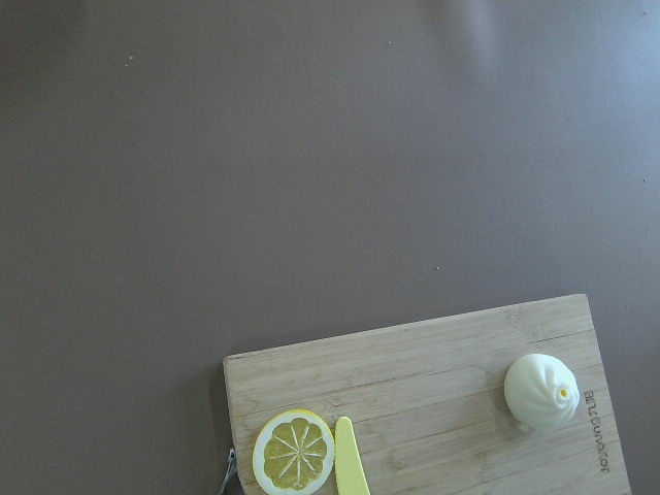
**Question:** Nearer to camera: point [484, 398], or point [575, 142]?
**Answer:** point [484, 398]

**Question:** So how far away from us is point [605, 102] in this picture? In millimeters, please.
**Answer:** approx. 518 mm

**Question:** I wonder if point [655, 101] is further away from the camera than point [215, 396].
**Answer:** yep

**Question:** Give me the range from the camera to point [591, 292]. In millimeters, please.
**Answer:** approx. 464 mm

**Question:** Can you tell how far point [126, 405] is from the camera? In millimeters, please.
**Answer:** approx. 324 mm

